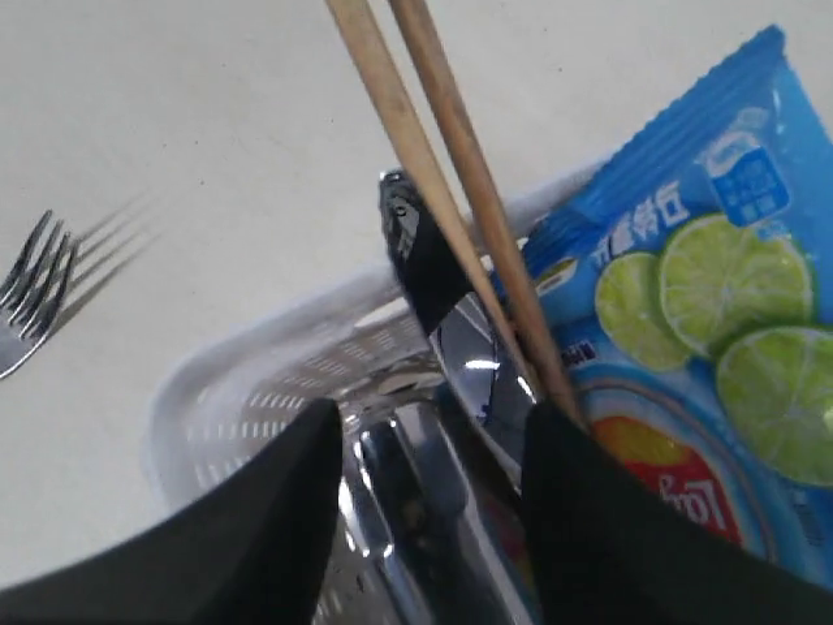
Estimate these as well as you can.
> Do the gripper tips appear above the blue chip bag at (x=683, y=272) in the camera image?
no
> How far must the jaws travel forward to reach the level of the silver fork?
around 0.107 metres
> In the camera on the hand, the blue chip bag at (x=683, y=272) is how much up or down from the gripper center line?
0.039 metres up
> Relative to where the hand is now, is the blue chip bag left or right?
right
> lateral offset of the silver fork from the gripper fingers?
0.132 metres left
